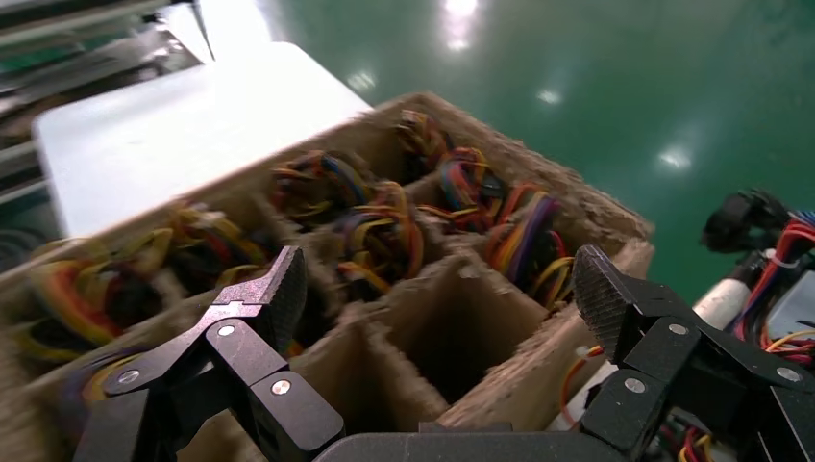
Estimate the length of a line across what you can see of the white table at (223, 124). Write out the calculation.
True size: about 58.0 cm
Edge pixels: (48, 179), (346, 86)
Size in the image = sqrt((346 - 48)^2 + (179 - 86)^2) = 312 px
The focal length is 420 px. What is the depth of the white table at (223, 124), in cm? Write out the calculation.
Distance from the camera = focal length * true size / size in the image = 420 * 58.0 / 312 = 78.1 cm
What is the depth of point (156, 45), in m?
1.575
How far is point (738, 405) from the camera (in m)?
0.092
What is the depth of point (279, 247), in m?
0.332
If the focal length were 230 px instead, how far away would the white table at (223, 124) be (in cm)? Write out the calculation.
Distance from the camera = focal length * true size / size in the image = 230 * 58.0 / 312 = 42.8 cm
